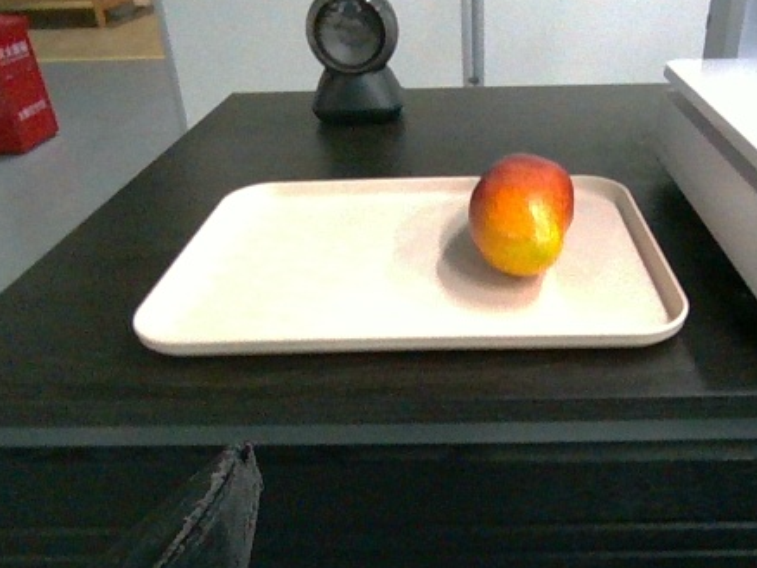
The dark red mango near (521,213) has a depth from the camera of 39.6 cm.
The beige tray near (318,271) and the round black scanner near (355,52) are 35.4 cm apart.
The estimated width of the dark red mango near (521,213) is 6.0 cm.
From the lens, the round black scanner near (355,52) is about 70.7 cm away.
The beige tray near (318,271) appears at a camera distance of 44.1 cm.
